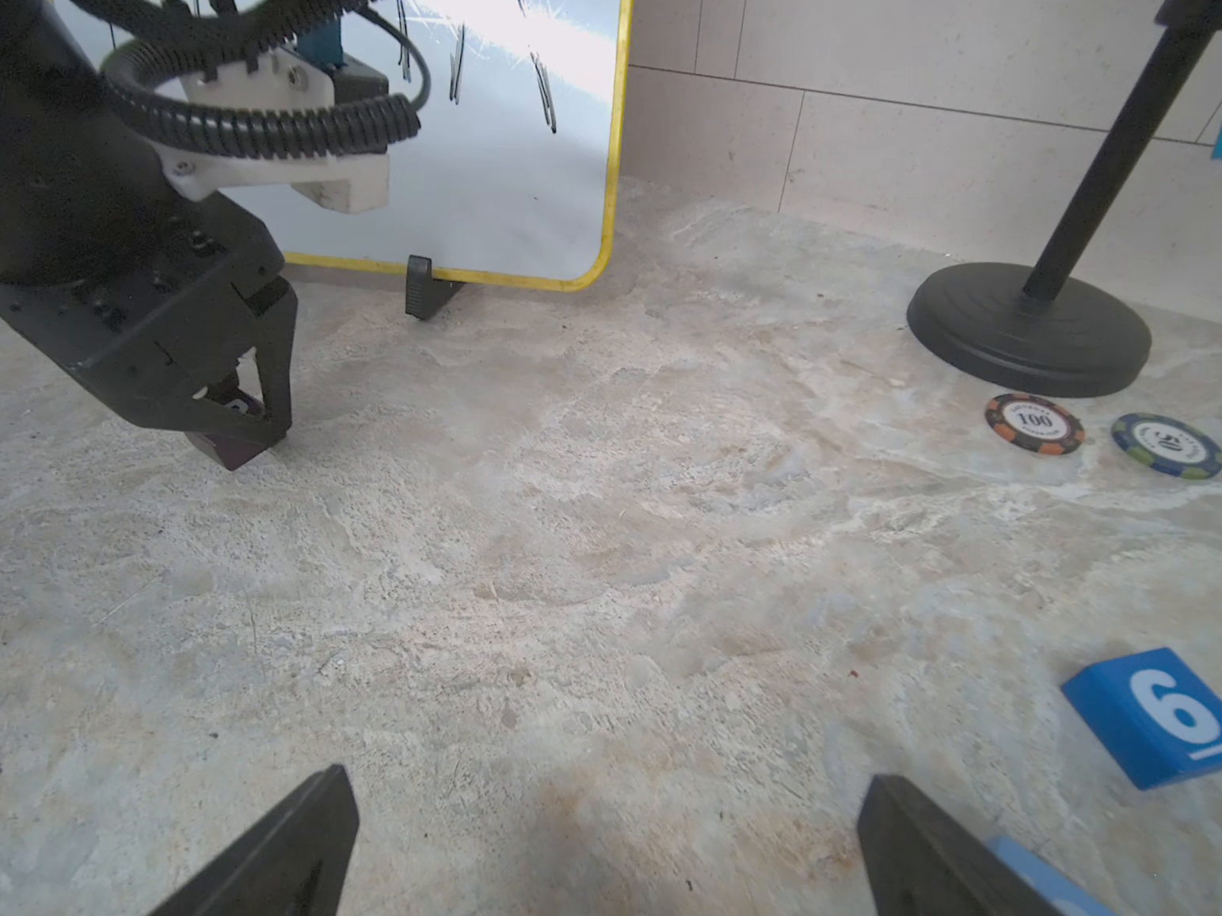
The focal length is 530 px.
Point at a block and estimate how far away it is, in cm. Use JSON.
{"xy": [1162, 724], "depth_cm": 14.9}
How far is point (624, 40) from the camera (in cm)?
26.9
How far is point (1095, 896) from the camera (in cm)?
13.6
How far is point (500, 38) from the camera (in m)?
0.276
